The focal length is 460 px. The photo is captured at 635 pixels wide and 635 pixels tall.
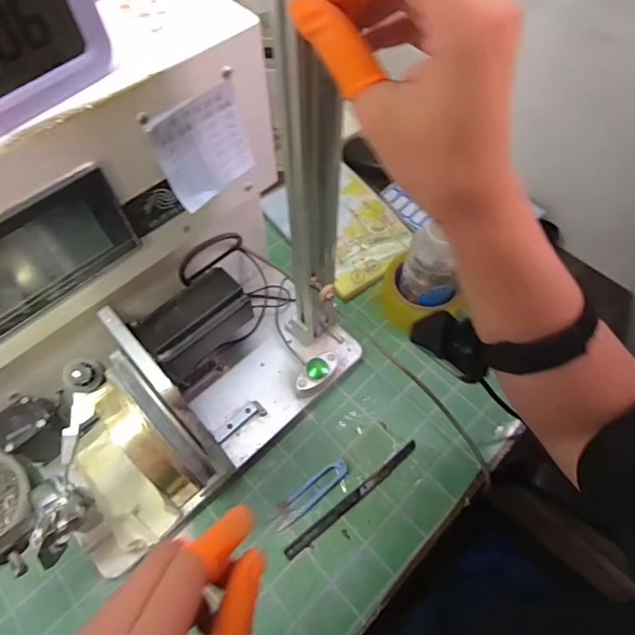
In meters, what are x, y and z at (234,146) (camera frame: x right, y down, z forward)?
(-0.067, -0.136, 0.361)

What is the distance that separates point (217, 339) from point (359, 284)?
206mm

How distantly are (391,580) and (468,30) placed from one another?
455 mm

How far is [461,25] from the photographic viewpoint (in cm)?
19.0

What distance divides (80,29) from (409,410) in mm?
456

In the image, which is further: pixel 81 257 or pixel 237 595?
pixel 81 257

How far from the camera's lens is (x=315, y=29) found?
0.21 m

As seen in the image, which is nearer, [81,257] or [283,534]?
[81,257]

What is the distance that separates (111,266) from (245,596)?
9.92 inches

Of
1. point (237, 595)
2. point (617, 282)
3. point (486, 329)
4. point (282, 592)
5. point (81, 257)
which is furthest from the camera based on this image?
point (617, 282)

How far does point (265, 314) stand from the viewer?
568 mm

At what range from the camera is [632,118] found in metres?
0.50

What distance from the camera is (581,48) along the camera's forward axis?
0.51 m

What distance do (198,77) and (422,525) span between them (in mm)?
449

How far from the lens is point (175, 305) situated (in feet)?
1.50

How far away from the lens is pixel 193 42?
29.8cm

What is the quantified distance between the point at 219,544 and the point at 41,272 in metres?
0.28

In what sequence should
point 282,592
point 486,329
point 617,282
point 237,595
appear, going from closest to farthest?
point 237,595
point 486,329
point 282,592
point 617,282

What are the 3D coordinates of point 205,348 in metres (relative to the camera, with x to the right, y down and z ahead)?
(-0.121, 0.033, 0.490)

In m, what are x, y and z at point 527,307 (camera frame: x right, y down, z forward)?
(0.128, -0.006, 0.283)

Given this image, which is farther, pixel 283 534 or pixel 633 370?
pixel 283 534

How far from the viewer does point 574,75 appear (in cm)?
52.7

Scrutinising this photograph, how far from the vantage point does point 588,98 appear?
20.81 inches
